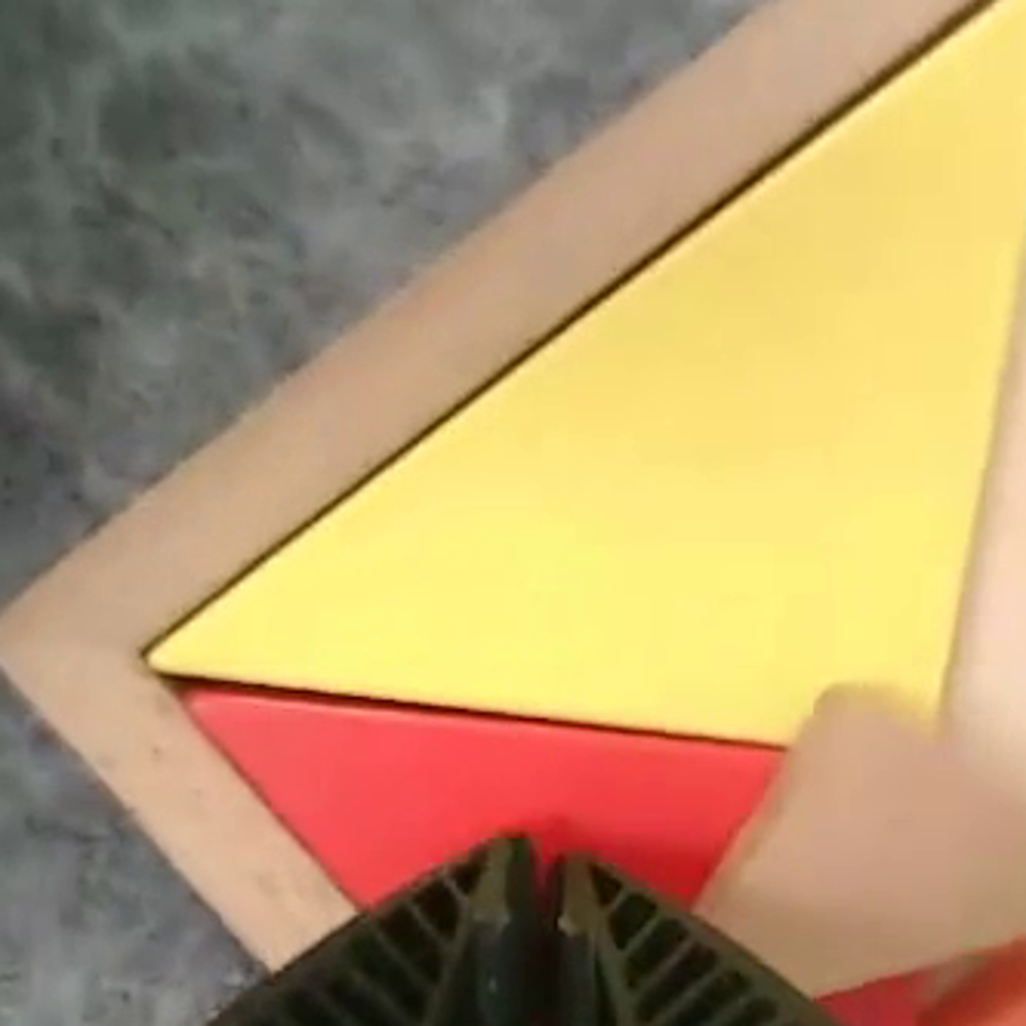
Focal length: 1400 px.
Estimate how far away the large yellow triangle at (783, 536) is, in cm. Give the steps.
True size ≈ 4.6 cm
Edges: (602, 299), (913, 705)
Apparent size = √((913 - 602)² + (705 - 299)²) = 511 px
Depth = focal length · true size / apparent size = 1400 · 4.6 / 511 = 12.6 cm
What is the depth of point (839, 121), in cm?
12.0
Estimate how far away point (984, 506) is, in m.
0.132
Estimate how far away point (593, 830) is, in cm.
12.9
